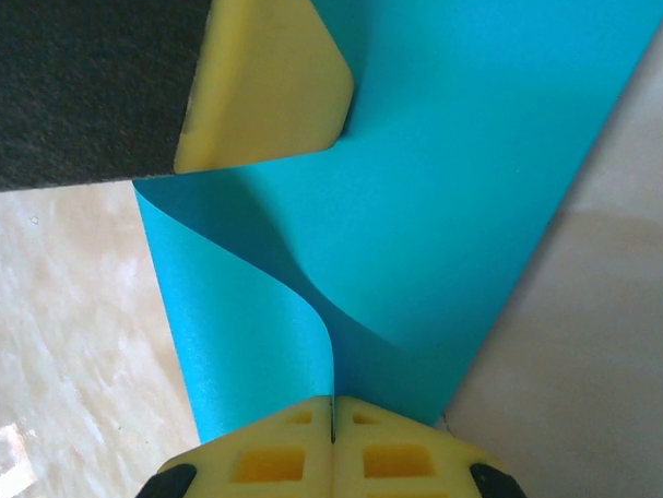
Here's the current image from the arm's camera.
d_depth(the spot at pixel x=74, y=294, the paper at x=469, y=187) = 9 centimeters
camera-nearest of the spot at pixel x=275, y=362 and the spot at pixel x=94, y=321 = the spot at pixel x=275, y=362
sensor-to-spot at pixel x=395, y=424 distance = 8 centimeters
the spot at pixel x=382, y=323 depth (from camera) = 9 centimeters
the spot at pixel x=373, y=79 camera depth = 8 centimeters
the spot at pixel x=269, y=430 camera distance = 7 centimeters
